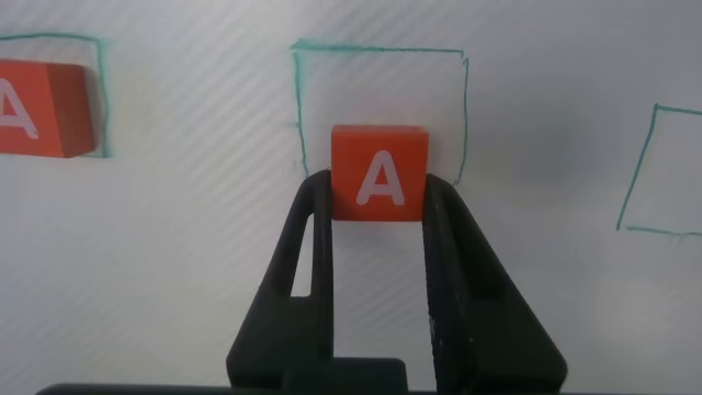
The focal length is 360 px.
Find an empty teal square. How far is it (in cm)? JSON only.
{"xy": [658, 164], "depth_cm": 12.6}
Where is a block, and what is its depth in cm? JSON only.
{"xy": [380, 172], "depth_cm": 11.2}
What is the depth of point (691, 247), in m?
0.14
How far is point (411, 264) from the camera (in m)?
0.14
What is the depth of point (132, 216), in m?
0.14
